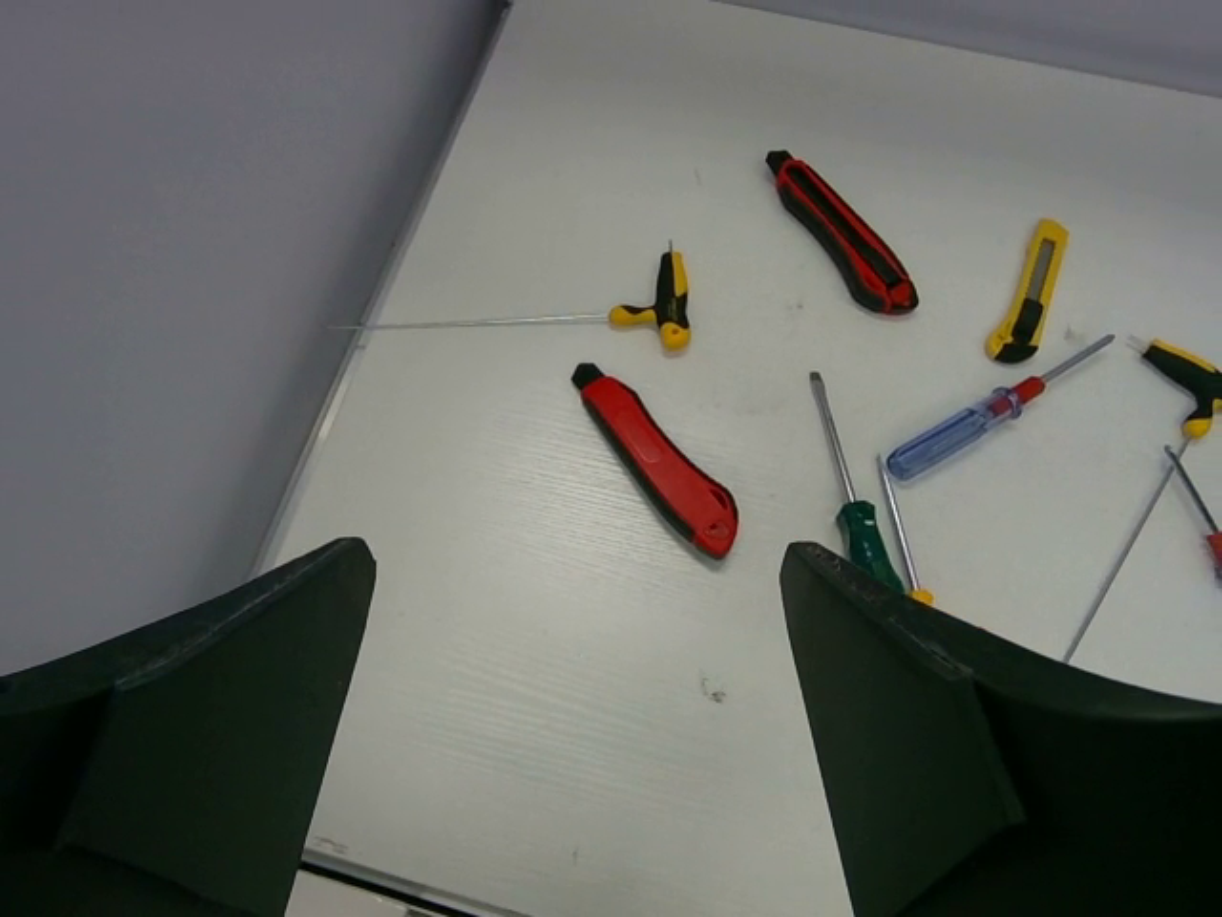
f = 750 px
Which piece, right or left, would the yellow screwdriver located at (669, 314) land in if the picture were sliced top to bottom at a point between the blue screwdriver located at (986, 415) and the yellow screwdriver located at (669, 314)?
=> left
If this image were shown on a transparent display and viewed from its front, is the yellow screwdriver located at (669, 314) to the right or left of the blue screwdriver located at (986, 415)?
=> left
